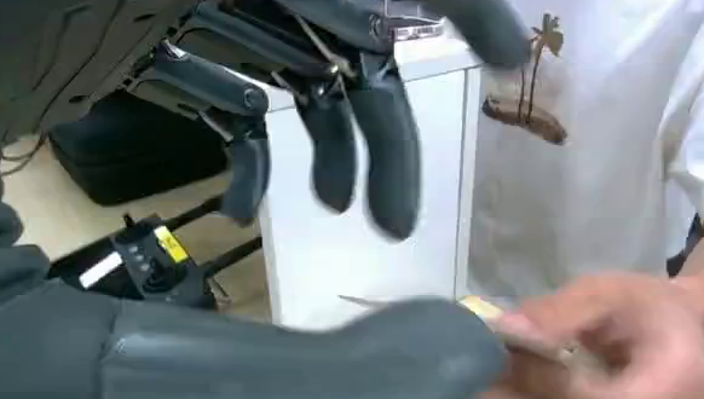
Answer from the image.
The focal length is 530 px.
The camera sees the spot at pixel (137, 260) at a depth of 19 in.
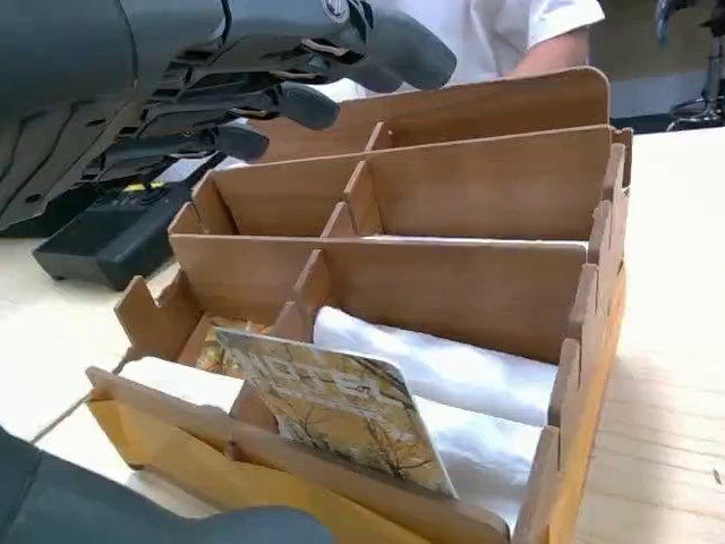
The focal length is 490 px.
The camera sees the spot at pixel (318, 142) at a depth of 11 in.
